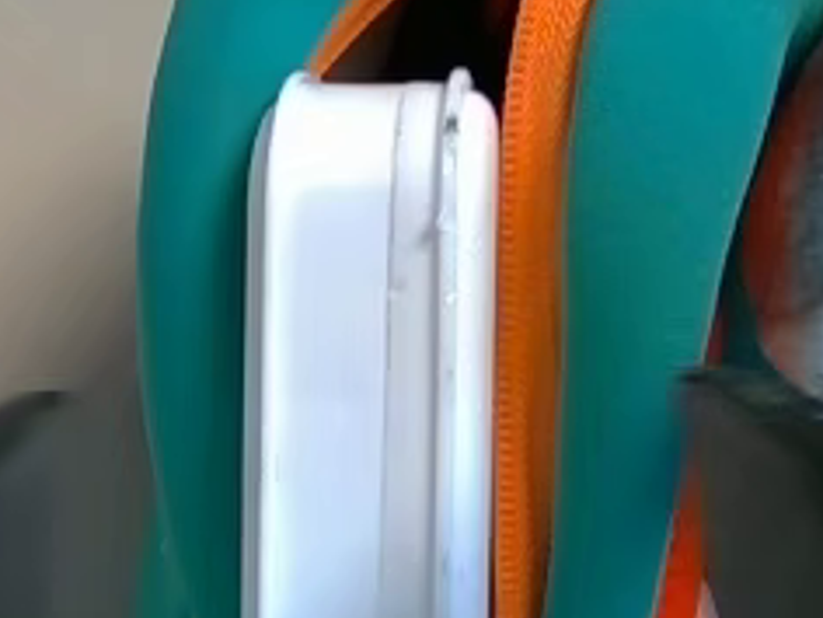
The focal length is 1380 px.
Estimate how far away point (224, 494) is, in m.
0.176
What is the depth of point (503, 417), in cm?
16.7
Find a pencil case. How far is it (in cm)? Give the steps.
Position in the image: (367, 410)
Opposite edges: (247, 421), (495, 425)
Apparent size = √((495 - 247)² + (425 - 421)²) = 248 px
Actual size ≈ 2.9 cm
Distance from the camera = focal length × actual size / apparent size = 1380 × 2.9 / 248 = 16.1 cm
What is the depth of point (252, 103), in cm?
17.2
